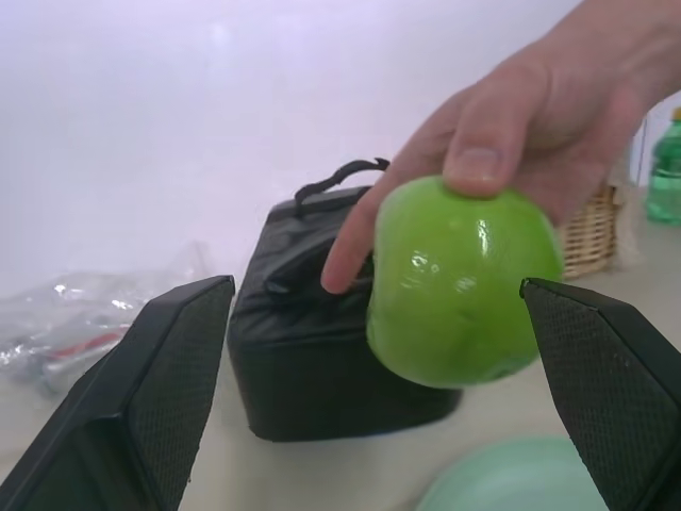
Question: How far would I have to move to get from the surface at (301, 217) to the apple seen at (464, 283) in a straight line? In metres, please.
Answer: ~0.462 metres

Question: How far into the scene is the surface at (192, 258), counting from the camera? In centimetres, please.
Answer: ~60.8 centimetres

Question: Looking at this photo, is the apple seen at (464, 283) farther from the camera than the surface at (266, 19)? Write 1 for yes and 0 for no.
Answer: 0

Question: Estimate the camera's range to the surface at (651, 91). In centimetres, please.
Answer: ~17.2 centimetres

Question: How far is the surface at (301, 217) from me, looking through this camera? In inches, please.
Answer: ~22.2 inches

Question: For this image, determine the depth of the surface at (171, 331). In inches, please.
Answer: ~2.8 inches

